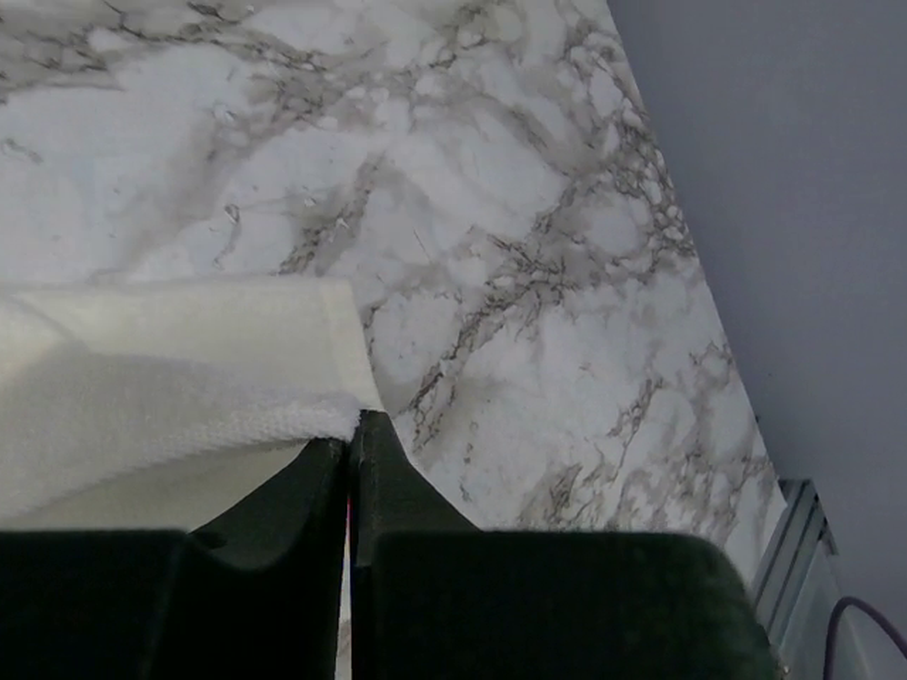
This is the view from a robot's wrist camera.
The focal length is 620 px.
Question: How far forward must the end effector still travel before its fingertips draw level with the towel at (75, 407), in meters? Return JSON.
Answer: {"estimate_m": 0.029}

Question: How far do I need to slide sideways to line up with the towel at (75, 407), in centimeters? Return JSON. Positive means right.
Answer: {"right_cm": -9.0}

